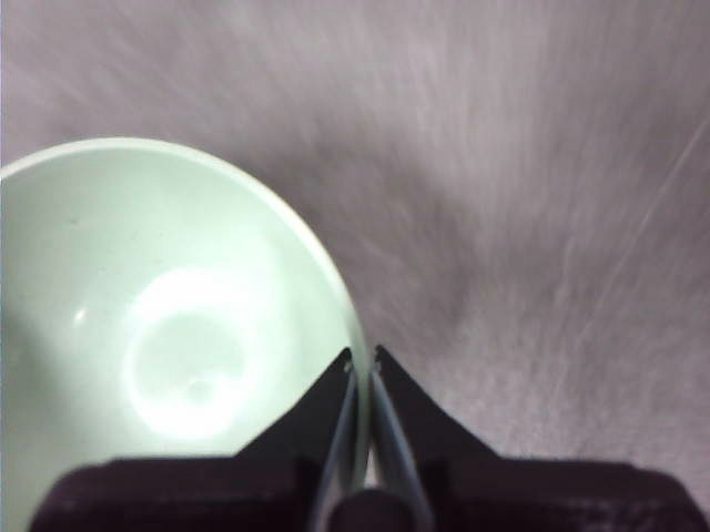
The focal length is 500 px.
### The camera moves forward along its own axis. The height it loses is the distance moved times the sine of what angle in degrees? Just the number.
74

